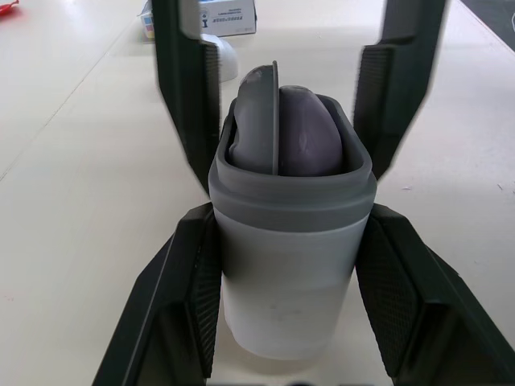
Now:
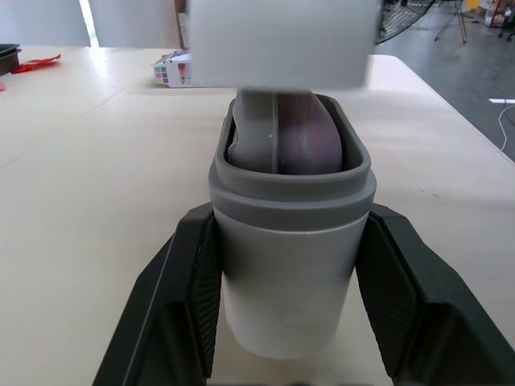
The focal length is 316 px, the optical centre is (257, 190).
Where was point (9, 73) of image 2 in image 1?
out of view
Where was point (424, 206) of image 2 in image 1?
[506, 211]
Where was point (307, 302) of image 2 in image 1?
moved
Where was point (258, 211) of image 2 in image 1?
moved
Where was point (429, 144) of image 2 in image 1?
[492, 111]
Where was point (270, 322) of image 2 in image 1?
moved
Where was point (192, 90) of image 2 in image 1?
hidden
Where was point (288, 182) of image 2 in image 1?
moved
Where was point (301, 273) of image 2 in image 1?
moved
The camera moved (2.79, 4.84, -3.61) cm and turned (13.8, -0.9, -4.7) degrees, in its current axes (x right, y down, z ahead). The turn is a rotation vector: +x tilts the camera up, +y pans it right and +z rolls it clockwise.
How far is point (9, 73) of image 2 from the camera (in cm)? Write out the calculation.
Same point in image 1: out of view, so can't triangulate
Estimated depth ≈ 46.1 cm
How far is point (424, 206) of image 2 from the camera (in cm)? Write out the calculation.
Same point in image 1: (506, 211)
Lens distortion: too large to triangulate
Estimated depth ≈ 18.1 cm
